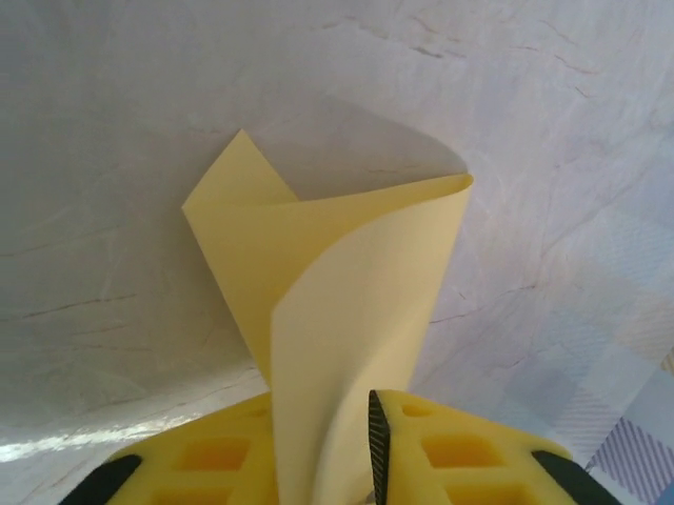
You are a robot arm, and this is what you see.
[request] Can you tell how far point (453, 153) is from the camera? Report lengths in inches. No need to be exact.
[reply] Around 4 in
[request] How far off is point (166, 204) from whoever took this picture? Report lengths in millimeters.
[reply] Around 73 mm
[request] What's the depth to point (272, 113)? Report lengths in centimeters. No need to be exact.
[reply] Around 8 cm
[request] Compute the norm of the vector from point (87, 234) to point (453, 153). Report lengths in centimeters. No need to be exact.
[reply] Around 9 cm
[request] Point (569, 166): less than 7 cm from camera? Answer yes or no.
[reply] No
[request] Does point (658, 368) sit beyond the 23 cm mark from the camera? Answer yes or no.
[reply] Yes
